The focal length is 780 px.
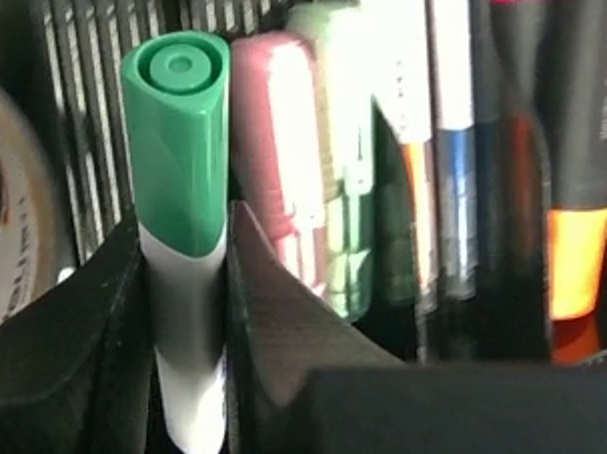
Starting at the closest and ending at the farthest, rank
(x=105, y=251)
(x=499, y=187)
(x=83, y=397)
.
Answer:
(x=83, y=397)
(x=105, y=251)
(x=499, y=187)

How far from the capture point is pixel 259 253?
12.0 centimetres

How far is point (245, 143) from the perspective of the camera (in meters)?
0.186

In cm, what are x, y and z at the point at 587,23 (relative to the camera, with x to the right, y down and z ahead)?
(7.8, -5.6, 21.6)

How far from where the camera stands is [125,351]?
3.51 inches

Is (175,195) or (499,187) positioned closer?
(175,195)

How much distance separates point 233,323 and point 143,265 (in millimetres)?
20

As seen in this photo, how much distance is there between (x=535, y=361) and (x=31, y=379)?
7.23 inches

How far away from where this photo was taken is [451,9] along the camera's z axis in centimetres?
21.4

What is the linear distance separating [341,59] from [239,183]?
0.040 meters

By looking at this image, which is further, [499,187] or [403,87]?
[499,187]

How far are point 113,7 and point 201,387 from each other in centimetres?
9.3

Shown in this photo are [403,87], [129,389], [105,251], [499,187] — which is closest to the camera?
[129,389]

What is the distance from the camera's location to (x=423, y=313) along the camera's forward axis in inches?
9.19

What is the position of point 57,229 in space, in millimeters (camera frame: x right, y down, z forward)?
(-46, 0, 144)

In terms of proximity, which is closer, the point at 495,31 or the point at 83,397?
the point at 83,397

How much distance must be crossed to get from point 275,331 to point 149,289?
32mm

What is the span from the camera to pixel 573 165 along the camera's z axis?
225mm

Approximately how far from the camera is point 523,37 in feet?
0.724

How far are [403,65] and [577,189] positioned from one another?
6.2 cm

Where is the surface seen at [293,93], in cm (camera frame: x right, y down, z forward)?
(-0.2, -3.1, 17.9)

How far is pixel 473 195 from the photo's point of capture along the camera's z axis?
0.235m

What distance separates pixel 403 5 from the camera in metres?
0.205
